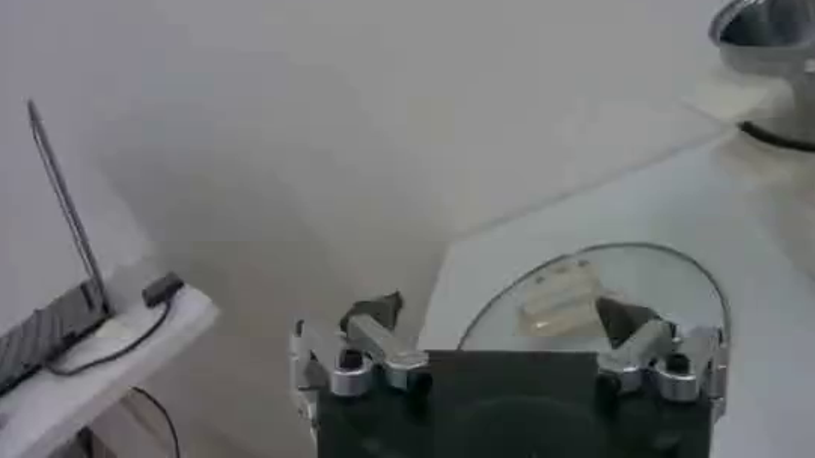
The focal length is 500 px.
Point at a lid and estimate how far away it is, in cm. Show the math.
Position in the image: (574, 293)
Edge pixels: (473, 319), (712, 279)
Size in the image = sqrt((712 - 473)**2 + (319 - 279)**2) = 242 px
Actual size ~ 27.5 cm
Distance = focal length * actual size / size in the image = 500 * 27.5 / 242 = 56.8 cm
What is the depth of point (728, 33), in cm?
41.8
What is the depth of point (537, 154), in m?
0.754
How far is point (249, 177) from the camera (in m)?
0.839
